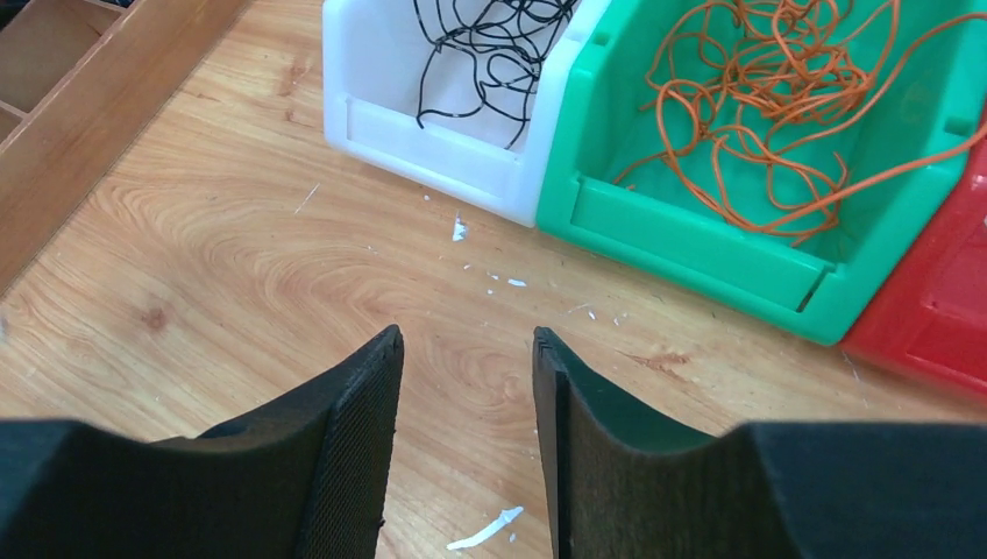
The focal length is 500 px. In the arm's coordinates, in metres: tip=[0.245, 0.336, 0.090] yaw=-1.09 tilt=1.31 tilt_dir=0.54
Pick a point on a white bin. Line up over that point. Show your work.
White bin: pixel (454, 156)
Going straight down, the gripper lands at: (510, 395)
Offset right in the picture ~ -0.016 m
Offset up in the picture ~ 0.097 m
Picture right, in the arm's axes = (cos(yaw), sin(yaw)) = (cos(-1.09), sin(-1.09)) = (0.462, -0.887)
Picture up, in the arm's axes = (-sin(yaw), cos(yaw)) = (0.887, 0.462)
Move = offset right * picture right + offset up * picture up = -0.016 * (0.462, -0.887) + 0.097 * (0.887, 0.462) = (0.079, 0.059) m
New position = tip + move = (0.245, 0.336) + (0.079, 0.059) = (0.324, 0.395) m
Distance to move = sqrt(0.079**2 + 0.059**2) = 0.099 m
Lined up already (within 0.02 m)? 0.099 >= 0.02, so no
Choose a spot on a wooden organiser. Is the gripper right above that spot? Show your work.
Wooden organiser: pixel (97, 57)
Going straight down, the gripper lands at: (510, 395)
Offset right in the picture ~ -0.236 m
Offset up in the picture ~ 0.195 m
Picture right, in the arm's axes = (cos(yaw), sin(yaw)) = (cos(-1.09), sin(-1.09)) = (0.462, -0.887)
Picture up, in the arm's axes = (-sin(yaw), cos(yaw)) = (0.887, 0.462)
Move = offset right * picture right + offset up * picture up = -0.236 * (0.462, -0.887) + 0.195 * (0.887, 0.462) = (0.064, 0.299) m
New position = tip + move = (0.245, 0.336) + (0.064, 0.299) = (0.309, 0.635) m
Distance to move = sqrt(0.064**2 + 0.299**2) = 0.306 m
Lined up (within 0.02 m)? 0.306 >= 0.02, so no
